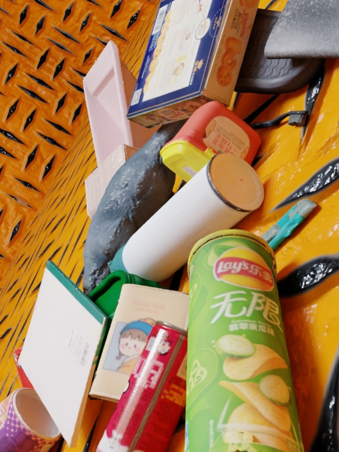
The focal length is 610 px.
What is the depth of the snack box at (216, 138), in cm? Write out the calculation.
Opposite edges: (240, 118), (184, 180)
True size across the line of sight ≈ 9.4 cm
Size in the image = sqrt((240 - 184)^2 + (180 - 118)^2) = 84 px
Depth = focal length * true size / size in the image = 610 * 9.4 / 84 = 68.3 cm
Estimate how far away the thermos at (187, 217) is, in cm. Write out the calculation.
Opposite edges: (137, 275), (251, 166)
True size across the line of sight ≈ 17.4 cm
Size in the image = sqrt((251 - 137)^2 + (275 - 166)^2) = 158 px
Depth = focal length * true size / size in the image = 610 * 17.4 / 158 = 67.2 cm
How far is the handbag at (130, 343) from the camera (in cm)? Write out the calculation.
Opposite edges: (148, 280), (90, 395)
True size across the line of sight ≈ 14.4 cm
Size in the image = sqrt((148 - 90)^2 + (395 - 280)^2) = 129 px
Depth = focal length * true size / size in the image = 610 * 14.4 / 129 = 68.1 cm
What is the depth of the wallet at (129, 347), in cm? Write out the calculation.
Opposite edges: (151, 286), (115, 402)
True size across the line of sight ≈ 11.6 cm
Size in the image = sqrt((151 - 115)^2 + (402 - 286)^2) = 121 px
Depth = focal length * true size / size in the image = 610 * 11.6 / 121 = 58.5 cm
